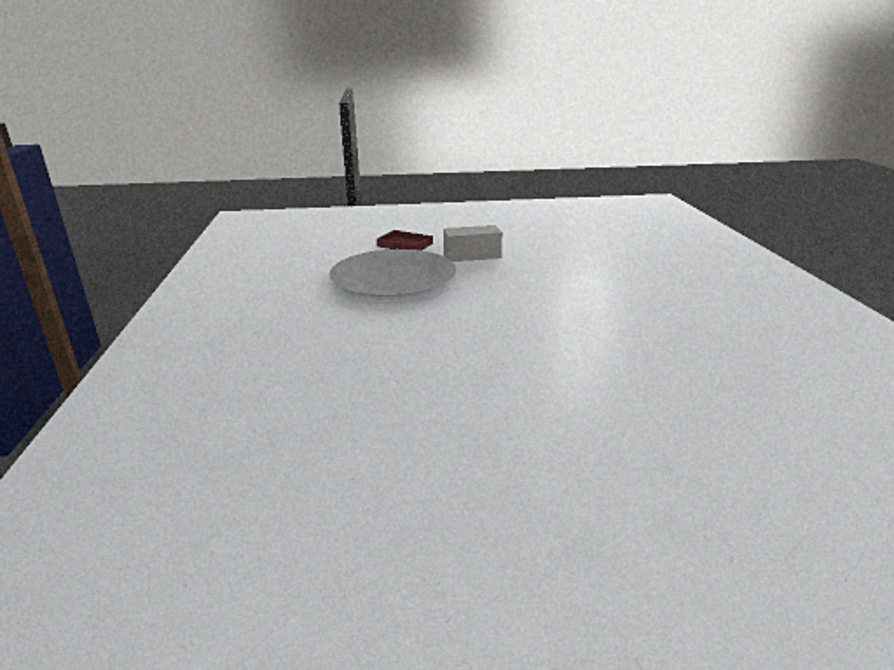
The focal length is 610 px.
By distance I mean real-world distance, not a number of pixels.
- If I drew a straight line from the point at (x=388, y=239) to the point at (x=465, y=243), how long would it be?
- 19.8 centimeters.
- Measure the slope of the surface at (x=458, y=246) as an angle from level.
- 90 deg.
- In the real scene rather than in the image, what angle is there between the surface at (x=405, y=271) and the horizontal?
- 1 deg.
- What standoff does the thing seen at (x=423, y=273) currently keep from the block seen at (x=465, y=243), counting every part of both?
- 1.4 centimeters.
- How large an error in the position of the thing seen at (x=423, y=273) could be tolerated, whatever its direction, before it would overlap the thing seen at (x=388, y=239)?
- 2.3 centimeters.
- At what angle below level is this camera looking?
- 27 deg.
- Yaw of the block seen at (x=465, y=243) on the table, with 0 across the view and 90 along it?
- 10 deg.
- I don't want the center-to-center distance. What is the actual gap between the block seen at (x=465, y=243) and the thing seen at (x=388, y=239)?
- 4.7 centimeters.
